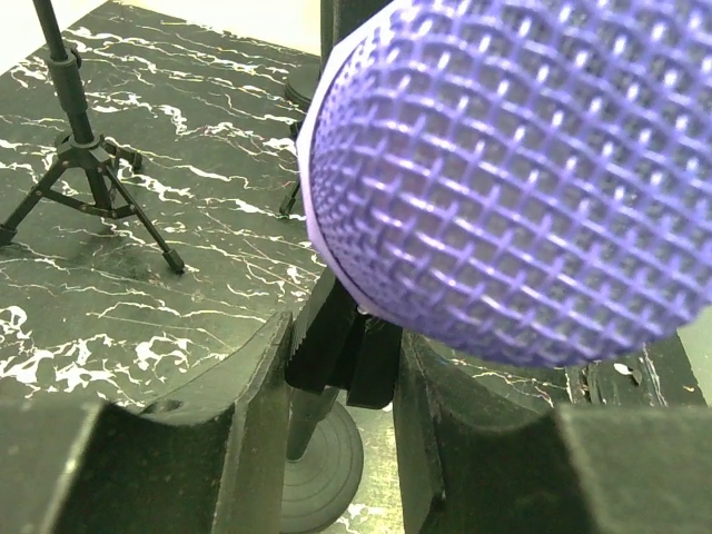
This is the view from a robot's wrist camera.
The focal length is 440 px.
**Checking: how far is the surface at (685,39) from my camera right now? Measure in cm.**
Maybe 4.6 centimetres.

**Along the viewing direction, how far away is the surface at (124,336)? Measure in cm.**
The surface at (124,336) sits about 36.0 centimetres away.

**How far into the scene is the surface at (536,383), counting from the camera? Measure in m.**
0.416 metres, roughly.

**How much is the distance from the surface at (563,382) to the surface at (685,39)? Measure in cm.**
Close to 43.7 centimetres.

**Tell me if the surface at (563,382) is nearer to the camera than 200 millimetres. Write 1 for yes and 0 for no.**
0

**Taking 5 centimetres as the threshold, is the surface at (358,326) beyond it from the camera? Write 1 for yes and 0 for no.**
1

